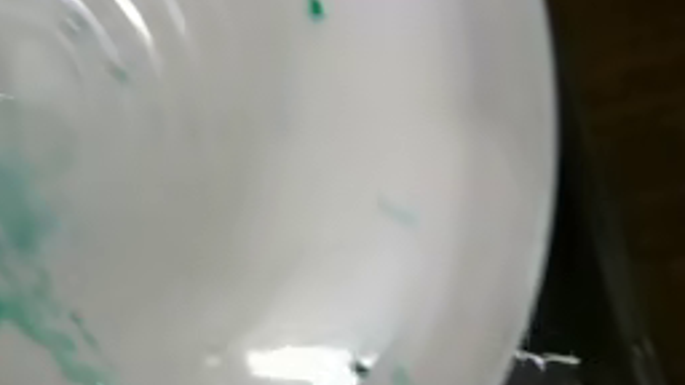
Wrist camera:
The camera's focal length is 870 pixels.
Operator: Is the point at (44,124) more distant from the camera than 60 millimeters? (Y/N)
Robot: Y
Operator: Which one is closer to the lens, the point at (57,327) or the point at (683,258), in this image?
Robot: the point at (683,258)
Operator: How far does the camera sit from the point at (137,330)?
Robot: 157 millimeters
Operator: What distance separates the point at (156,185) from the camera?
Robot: 149 millimeters
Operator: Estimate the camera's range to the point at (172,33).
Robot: 142 millimeters
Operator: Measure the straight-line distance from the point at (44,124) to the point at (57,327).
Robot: 39 millimeters
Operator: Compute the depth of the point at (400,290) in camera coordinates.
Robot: 138 millimeters
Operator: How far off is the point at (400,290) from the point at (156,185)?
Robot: 45 millimeters
